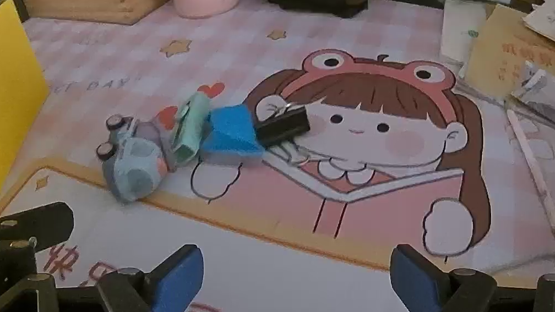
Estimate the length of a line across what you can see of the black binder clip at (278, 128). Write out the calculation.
Actual size ≈ 4.1 cm
Endpoints: (256, 139), (307, 115)
Size in the image = √((307 - 256)² + (139 - 115)²) = 56 px
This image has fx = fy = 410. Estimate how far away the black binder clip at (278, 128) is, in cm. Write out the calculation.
Distance from the camera = focal length × actual size / size in the image = 410 × 4.1 / 56 = 30.0 cm
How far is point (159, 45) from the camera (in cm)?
42.9
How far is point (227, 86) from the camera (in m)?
0.359
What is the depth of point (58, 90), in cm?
38.6
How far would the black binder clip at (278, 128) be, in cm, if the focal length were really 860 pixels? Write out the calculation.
Distance from the camera = focal length × actual size / size in the image = 860 × 4.1 / 56 = 63.0 cm
